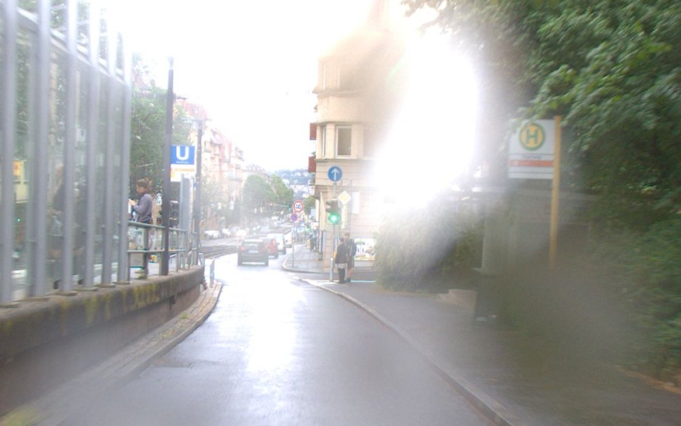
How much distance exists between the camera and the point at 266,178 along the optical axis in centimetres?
5352

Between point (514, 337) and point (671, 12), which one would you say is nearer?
point (671, 12)

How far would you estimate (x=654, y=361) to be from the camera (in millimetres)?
12025

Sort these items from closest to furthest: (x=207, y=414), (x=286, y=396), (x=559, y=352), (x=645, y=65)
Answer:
(x=207, y=414) < (x=286, y=396) < (x=559, y=352) < (x=645, y=65)

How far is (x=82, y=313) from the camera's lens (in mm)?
10881

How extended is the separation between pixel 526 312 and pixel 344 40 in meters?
35.3

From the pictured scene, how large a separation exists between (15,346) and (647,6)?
11.6 metres

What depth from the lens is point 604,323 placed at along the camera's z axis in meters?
14.0

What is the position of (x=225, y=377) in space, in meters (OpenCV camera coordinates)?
(-1.39, 1.88, 12.16)

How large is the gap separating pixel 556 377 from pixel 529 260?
9662 millimetres

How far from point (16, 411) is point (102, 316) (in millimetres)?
4467

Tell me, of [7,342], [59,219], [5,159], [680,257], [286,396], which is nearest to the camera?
[7,342]

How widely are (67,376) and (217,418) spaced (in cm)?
247

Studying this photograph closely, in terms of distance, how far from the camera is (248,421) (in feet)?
28.8

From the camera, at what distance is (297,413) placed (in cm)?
935

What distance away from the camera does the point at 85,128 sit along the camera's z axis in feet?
40.3

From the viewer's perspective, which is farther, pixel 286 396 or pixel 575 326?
pixel 575 326

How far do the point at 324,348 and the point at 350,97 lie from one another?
36550 millimetres

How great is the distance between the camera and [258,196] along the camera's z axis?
175ft

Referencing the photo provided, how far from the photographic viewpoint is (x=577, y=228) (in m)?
21.4

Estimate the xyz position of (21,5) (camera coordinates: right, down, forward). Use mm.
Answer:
(-3122, -1935, 9988)

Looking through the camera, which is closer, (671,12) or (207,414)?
(207,414)

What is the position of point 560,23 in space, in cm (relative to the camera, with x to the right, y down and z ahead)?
(343, -281, 1605)
